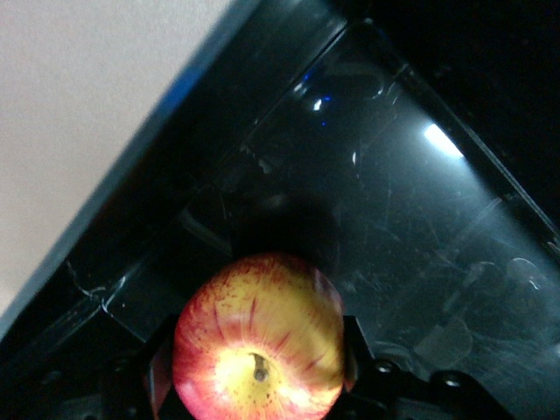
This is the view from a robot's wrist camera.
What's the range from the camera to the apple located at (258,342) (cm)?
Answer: 12.1 centimetres
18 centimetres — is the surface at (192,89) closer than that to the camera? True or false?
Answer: true
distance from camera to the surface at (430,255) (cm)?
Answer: 17.3 centimetres
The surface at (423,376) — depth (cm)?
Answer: 20.1 centimetres
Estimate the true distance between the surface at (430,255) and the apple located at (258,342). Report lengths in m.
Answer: 0.102 metres
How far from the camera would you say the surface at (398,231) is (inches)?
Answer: 6.7 inches
